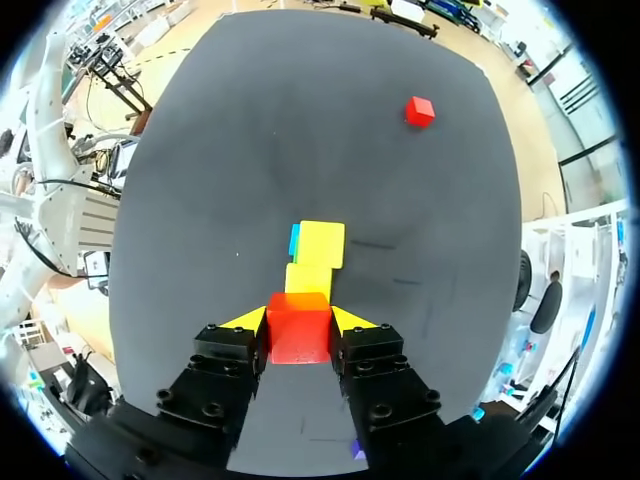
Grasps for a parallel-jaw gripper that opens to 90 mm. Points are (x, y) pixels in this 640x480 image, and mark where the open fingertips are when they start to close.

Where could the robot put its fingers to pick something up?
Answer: [[396, 110], [437, 121]]

